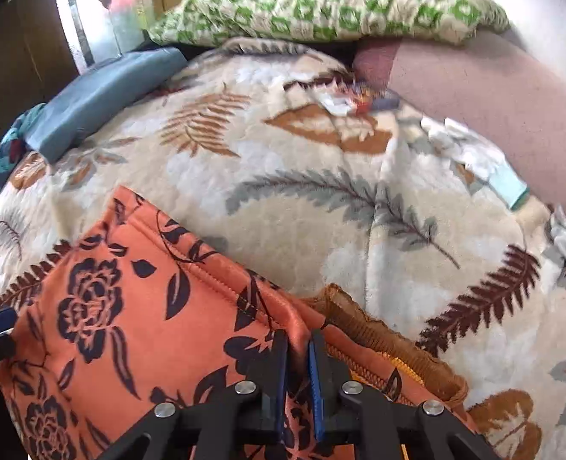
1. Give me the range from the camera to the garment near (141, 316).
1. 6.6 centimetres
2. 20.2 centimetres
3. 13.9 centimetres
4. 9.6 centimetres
3.
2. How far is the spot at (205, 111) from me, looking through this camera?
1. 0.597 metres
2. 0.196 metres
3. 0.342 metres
3.
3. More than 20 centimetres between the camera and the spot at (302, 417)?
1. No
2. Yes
1.
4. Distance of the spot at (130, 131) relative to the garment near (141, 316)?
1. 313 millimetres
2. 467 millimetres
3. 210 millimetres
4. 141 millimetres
1.
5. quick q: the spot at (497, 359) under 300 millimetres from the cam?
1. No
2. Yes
2.
